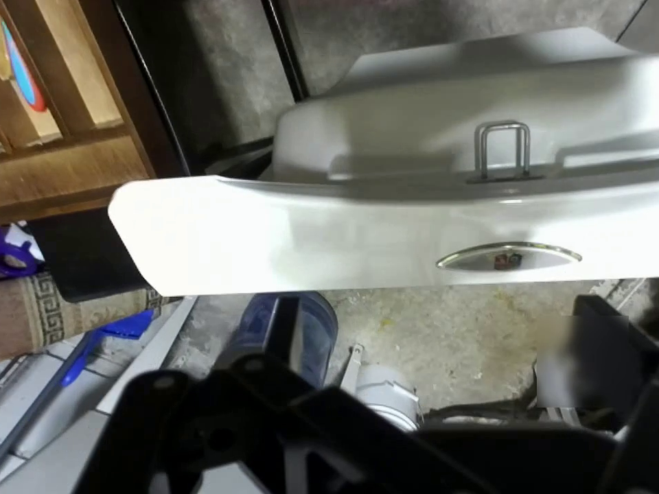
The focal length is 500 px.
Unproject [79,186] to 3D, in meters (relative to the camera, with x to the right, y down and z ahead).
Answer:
(-0.274, -0.067, 0.563)

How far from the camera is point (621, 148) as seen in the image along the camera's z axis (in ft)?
1.013

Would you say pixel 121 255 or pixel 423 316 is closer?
pixel 121 255

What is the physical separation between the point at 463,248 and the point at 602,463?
242 mm

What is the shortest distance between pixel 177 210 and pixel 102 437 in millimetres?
239

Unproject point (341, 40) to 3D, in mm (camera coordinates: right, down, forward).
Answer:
(27, -447, 1094)

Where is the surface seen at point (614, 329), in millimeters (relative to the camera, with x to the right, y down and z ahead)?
(77, 22, 134)

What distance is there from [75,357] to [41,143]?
1.031 meters

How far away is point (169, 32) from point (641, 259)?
110.0 cm

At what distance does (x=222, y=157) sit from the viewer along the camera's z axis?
122.5cm

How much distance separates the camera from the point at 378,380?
4.815 ft

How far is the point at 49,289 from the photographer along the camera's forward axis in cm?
116.1

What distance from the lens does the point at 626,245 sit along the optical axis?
11.98 inches

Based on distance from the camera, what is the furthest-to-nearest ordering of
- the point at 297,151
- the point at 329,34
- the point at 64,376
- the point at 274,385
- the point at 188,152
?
the point at 64,376
the point at 329,34
the point at 188,152
the point at 297,151
the point at 274,385

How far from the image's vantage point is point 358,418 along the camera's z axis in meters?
0.089

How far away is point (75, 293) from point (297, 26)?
2.455ft

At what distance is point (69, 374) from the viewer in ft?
4.497

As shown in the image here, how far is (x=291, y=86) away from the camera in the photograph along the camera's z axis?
90.9cm

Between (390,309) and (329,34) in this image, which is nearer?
(329,34)

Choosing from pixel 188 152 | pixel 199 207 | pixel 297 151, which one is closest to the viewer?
pixel 199 207

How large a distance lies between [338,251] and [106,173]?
336 millimetres

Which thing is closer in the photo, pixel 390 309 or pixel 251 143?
pixel 251 143

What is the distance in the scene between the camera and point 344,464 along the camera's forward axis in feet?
0.264
